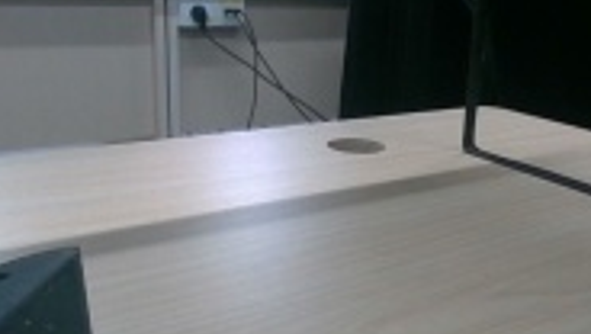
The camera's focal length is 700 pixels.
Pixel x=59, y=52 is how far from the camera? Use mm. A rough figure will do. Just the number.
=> 1655
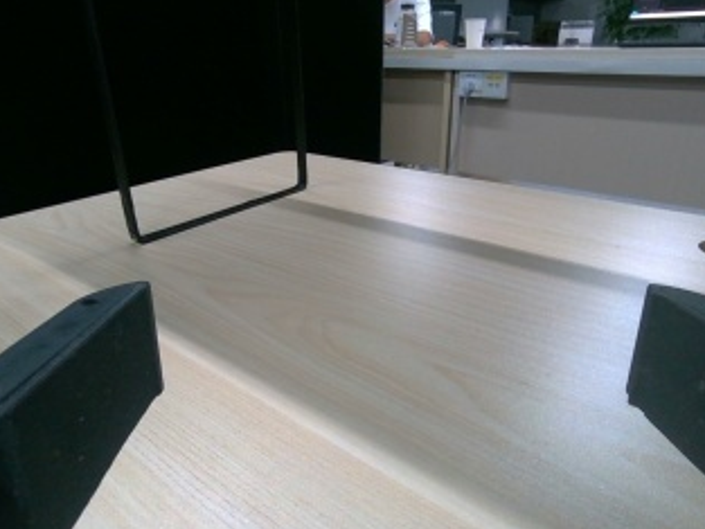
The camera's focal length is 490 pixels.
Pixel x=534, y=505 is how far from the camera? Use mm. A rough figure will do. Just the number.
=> 166
